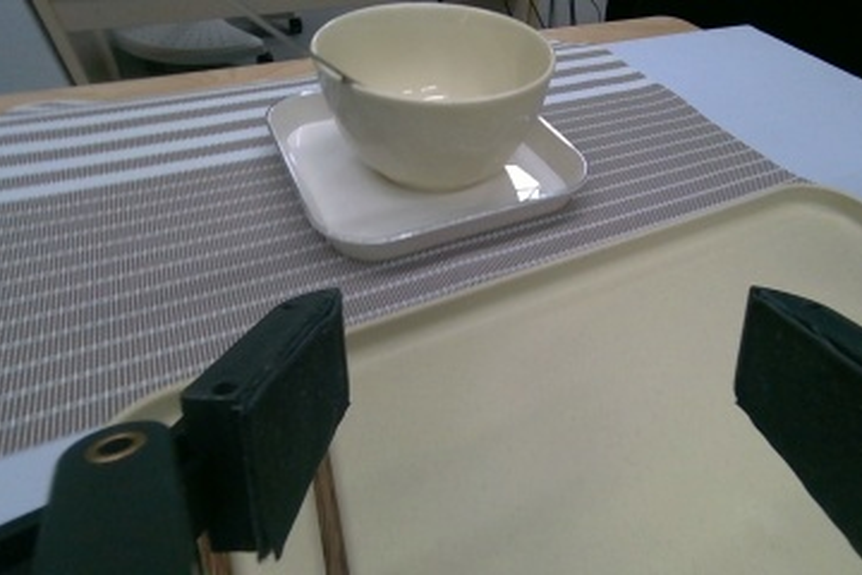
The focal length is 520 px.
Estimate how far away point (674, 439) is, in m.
0.188
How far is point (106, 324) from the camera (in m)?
0.207
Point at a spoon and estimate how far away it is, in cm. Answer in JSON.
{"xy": [319, 58], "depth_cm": 23.4}
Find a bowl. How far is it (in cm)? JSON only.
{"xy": [448, 65], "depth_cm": 30.7}
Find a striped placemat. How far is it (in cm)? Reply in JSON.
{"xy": [149, 238], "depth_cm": 24.4}
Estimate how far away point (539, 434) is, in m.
0.185
